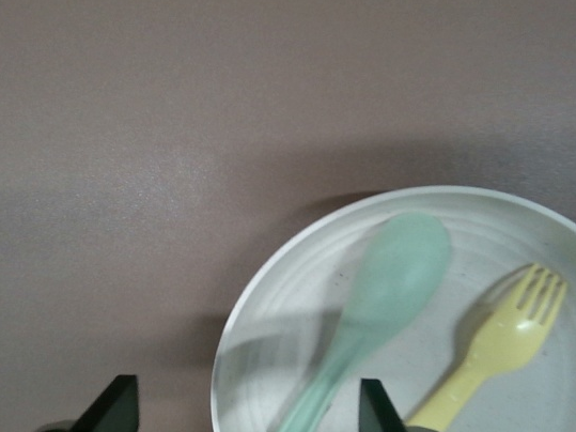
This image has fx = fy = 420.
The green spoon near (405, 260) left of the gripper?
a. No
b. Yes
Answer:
a. No
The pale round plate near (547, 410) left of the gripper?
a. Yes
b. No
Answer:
b. No
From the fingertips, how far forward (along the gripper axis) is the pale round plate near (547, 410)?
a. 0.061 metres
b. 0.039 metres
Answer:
b. 0.039 metres
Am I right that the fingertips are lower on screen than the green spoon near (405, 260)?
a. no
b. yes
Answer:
b. yes
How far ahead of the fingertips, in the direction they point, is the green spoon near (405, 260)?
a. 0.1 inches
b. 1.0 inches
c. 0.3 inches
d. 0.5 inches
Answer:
b. 1.0 inches
